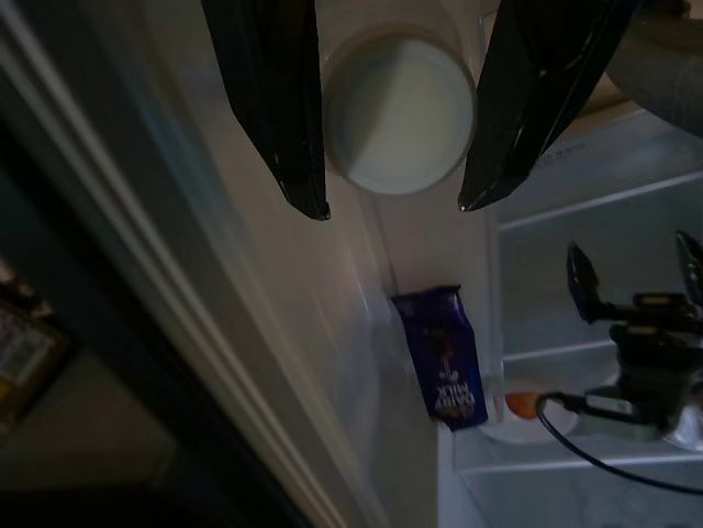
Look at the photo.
distance to pixel column 638, row 311 minus distance to pixel column 521, row 17: 27.4cm
distance to pixel column 668, row 102 minus distance to pixel column 591, row 297: 16.0cm
pixel column 287, row 138 depth value: 8.1cm
camera range to pixel column 353, row 107: 8.5cm
pixel column 598, row 61 depth value: 6.7cm
pixel column 353, row 107 → pixel column 668, row 102 length: 59.7cm
